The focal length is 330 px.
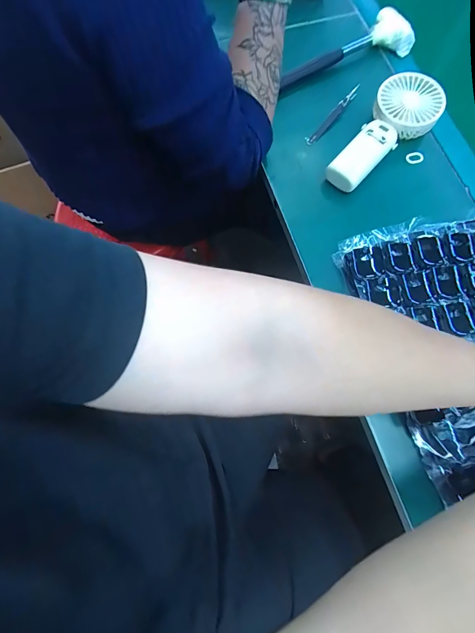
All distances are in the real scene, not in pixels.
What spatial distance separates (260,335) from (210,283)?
1.72 inches

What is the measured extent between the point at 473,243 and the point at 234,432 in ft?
1.25

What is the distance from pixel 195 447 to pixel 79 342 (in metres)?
0.29

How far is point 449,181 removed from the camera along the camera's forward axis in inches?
17.89

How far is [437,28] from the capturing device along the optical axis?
120.6cm

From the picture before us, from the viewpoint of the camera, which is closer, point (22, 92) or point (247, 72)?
point (247, 72)

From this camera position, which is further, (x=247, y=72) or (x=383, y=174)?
(x=383, y=174)

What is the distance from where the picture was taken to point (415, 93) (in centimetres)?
44.9

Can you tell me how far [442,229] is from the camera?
0.40m

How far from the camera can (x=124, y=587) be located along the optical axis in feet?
0.86

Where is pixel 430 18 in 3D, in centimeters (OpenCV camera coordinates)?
(67.6, -104.5, 117.2)

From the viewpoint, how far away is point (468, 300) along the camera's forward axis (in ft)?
1.23

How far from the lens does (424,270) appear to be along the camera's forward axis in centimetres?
38.5

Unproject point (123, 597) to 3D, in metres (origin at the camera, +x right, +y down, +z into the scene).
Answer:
(-0.087, 0.215, 0.256)

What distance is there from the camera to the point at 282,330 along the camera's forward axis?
20.5 cm

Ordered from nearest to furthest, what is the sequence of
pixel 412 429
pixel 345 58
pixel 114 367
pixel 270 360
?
pixel 114 367, pixel 270 360, pixel 412 429, pixel 345 58

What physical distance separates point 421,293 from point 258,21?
34.4cm

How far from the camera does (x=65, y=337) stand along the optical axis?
0.16 m

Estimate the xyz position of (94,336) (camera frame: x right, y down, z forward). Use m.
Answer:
(-0.069, 0.010, 0.163)

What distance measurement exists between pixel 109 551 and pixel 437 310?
0.39 m

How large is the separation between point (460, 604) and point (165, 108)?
0.67 meters

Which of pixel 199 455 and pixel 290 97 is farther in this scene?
pixel 290 97

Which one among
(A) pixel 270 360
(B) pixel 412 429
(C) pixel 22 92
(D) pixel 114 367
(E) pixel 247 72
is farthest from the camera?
(C) pixel 22 92
